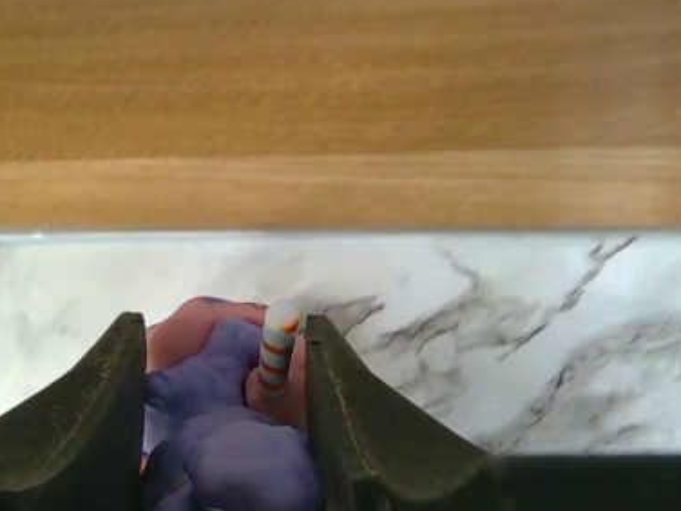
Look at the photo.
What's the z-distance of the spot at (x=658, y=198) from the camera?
roughly 18.3 centimetres
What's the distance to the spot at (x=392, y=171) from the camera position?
roughly 19.2 centimetres
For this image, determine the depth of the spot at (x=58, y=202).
roughly 20.4 centimetres
